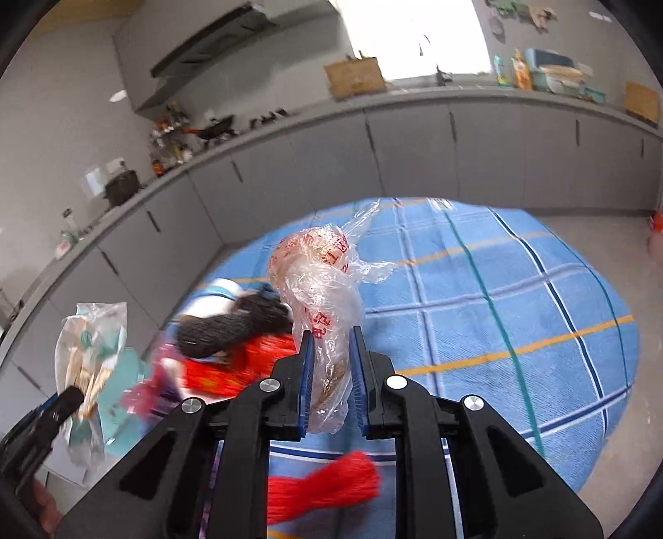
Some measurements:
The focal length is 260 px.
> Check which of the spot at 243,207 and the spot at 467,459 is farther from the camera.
spot at 243,207
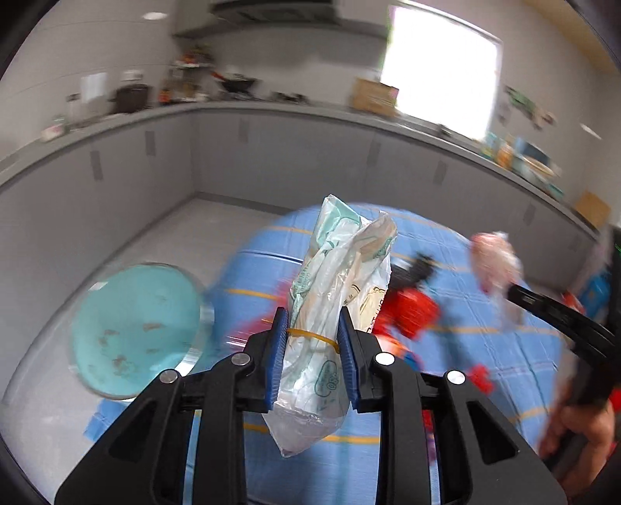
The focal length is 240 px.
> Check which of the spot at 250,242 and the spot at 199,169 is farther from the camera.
spot at 199,169
